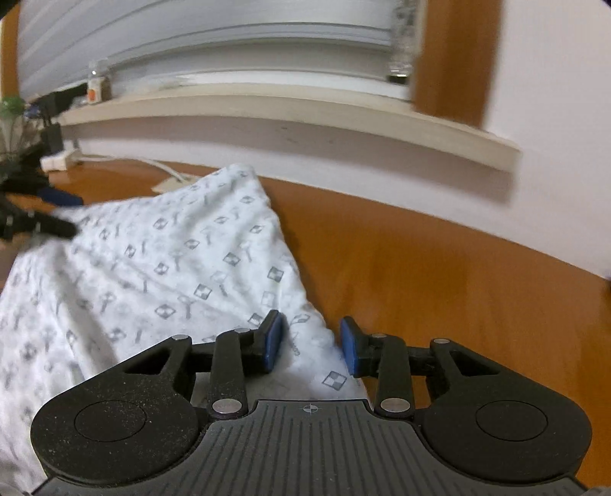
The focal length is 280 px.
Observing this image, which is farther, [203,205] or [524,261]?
[524,261]

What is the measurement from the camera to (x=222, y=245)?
16.8 centimetres

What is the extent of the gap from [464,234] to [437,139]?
116mm

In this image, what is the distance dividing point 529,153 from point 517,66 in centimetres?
9.9

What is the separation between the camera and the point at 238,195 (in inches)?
8.47

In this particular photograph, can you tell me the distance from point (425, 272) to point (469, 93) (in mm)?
182

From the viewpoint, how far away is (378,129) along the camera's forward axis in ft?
0.799

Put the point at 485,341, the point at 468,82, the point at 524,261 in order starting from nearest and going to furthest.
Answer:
1. the point at 485,341
2. the point at 468,82
3. the point at 524,261

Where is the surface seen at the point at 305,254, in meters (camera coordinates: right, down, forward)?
(-0.005, -0.006, 0.234)

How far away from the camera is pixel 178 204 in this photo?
0.643 feet

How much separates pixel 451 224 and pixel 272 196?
8.17 inches

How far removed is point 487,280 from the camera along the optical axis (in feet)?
0.751

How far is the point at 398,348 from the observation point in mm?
88

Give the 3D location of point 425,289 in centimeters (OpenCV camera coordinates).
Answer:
(9.0, 2.2, 21.2)

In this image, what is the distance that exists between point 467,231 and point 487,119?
13.1cm

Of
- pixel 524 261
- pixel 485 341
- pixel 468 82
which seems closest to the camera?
pixel 485 341

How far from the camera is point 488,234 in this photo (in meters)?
0.298

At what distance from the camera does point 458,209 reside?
0.299 m

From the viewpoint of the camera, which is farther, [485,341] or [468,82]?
[468,82]

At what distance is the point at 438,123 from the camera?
22.2 cm

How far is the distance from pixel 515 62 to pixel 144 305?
375 mm

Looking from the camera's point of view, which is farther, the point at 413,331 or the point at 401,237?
the point at 401,237

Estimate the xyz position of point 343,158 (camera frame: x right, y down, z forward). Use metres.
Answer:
(0.036, -0.117, 0.310)
